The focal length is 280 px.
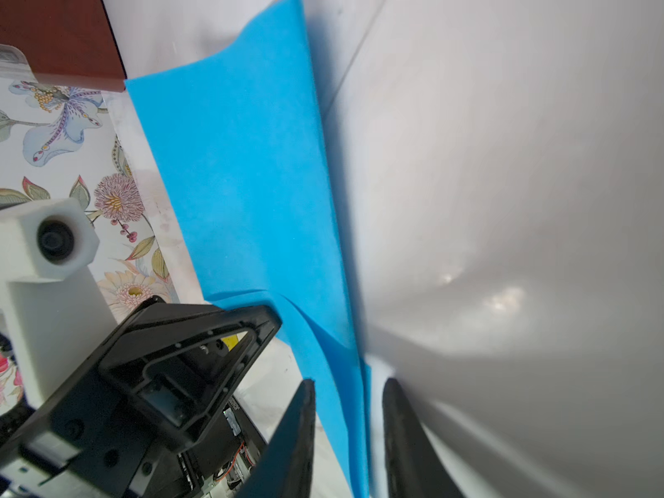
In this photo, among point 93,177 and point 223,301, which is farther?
point 93,177

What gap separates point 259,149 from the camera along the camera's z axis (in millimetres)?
92

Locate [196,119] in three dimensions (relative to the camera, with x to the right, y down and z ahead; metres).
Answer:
(-0.051, -0.046, 0.107)

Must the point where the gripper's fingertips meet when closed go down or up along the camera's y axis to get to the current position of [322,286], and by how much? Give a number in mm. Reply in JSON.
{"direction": "up", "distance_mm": 33}

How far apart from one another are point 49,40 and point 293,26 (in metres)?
0.312

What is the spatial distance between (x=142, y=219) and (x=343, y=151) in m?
0.662

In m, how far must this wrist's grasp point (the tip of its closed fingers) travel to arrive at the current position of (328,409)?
0.051

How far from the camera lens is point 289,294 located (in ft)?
0.413

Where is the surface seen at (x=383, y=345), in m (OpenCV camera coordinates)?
(0.018, 0.031, 0.095)

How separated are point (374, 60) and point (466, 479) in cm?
11.1

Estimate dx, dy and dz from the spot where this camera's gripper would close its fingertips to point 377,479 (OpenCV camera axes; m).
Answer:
(0.018, 0.053, 0.036)

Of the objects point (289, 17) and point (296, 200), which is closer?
point (289, 17)

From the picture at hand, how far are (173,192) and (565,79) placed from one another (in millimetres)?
158

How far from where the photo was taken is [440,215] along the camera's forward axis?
0.194ft

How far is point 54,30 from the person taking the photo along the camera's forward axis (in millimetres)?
240

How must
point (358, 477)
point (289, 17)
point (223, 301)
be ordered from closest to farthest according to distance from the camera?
point (289, 17) < point (358, 477) < point (223, 301)

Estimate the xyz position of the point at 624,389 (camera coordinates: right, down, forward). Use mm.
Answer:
(49, 22, 45)

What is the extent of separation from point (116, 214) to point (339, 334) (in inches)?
25.27

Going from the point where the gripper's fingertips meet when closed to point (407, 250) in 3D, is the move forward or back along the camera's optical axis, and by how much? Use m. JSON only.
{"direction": "back", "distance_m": 0.026}

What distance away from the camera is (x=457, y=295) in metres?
0.064

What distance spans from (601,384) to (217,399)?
168 mm

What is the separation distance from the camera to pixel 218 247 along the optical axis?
147 mm

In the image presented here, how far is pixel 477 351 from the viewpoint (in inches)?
2.60

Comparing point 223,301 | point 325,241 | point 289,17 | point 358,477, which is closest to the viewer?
point 289,17

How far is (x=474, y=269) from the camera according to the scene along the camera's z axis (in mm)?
58

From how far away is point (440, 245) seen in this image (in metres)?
0.062
